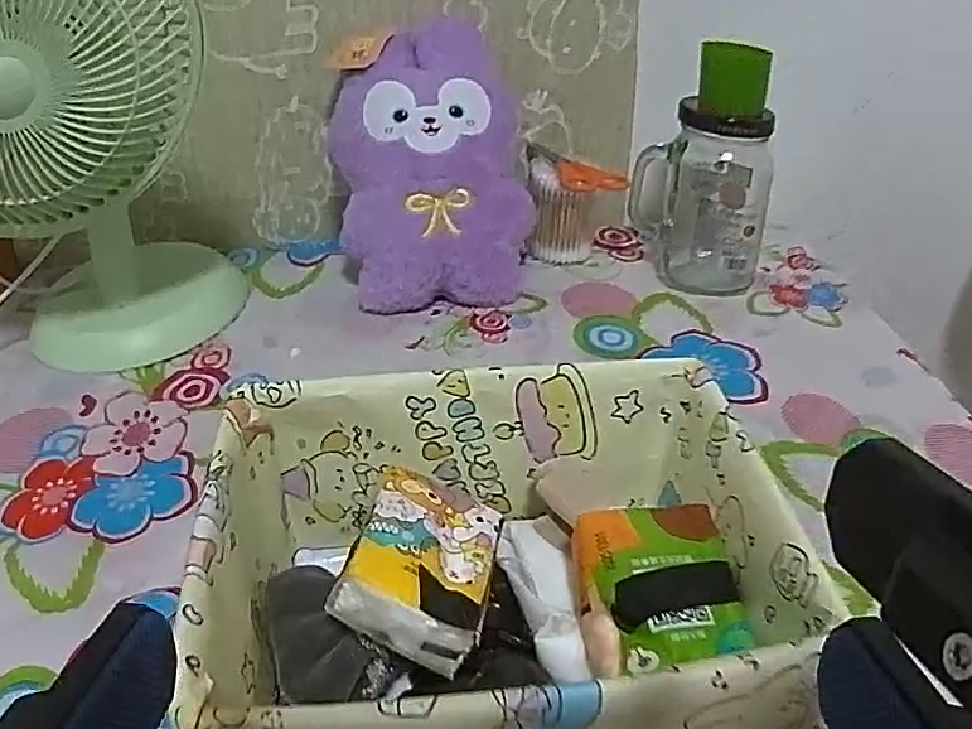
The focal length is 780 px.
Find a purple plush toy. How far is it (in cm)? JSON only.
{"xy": [424, 131], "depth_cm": 51.6}
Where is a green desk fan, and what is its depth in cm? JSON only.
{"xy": [32, 29], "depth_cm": 31.6}
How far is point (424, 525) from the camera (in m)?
0.272
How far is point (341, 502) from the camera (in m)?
0.323
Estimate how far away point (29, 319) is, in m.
0.536
